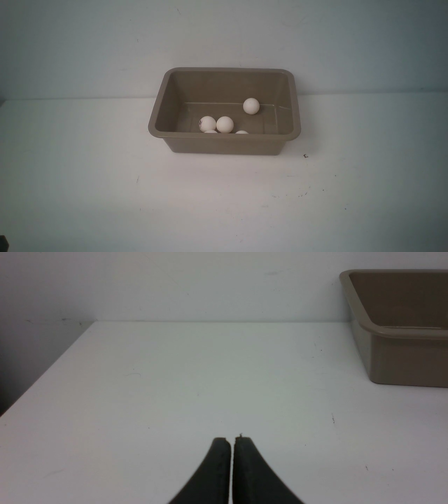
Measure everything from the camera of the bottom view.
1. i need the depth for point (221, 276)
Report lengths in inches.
Depth: 21.0in.
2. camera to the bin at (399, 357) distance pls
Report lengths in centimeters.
Its depth is about 37.1cm.
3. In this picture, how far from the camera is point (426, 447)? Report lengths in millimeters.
331mm.
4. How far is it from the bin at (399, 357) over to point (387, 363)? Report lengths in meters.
Around 0.014m.
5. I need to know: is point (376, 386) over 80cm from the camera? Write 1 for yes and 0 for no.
0
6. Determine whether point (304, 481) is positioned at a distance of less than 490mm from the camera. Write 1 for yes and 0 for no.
1
